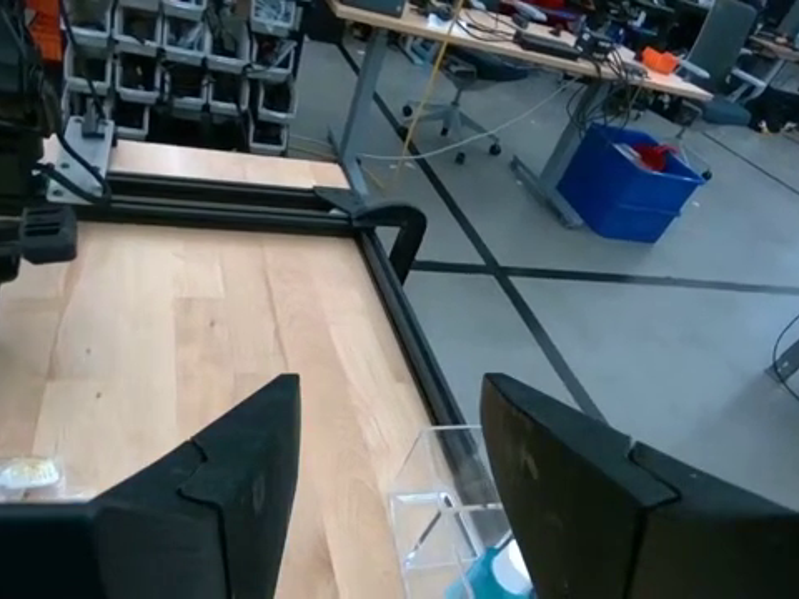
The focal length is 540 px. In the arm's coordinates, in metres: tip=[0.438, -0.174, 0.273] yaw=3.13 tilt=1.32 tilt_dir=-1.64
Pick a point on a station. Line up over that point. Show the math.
Station: at (460, 498)
Going straight down, the gripper lands: below the image
Offset right in the image ≈ 0.143 m
Offset up in the image ≈ 0.166 m
Image right, in the arm's axes = (cos(yaw), sin(yaw)) = (cos(3.13), sin(3.13)) = (-1.000, 0.012)
Image up, in the arm's axes = (-sin(yaw), cos(yaw)) = (-0.012, -1.000)
Move = offset right · image right + offset up · image up = 0.143 · (-1.000, 0.012) + 0.166 · (-0.012, -1.000) = (-0.145, -0.164) m
Target = tip + move = (0.438, -0.174) + (-0.145, -0.164) = (0.293, -0.338) m
Length of the move = √((-0.145)² + (-0.164)²) = 0.219 m
Lined up to begin with (within 0.02 m)? 0.219 ≥ 0.02, so no
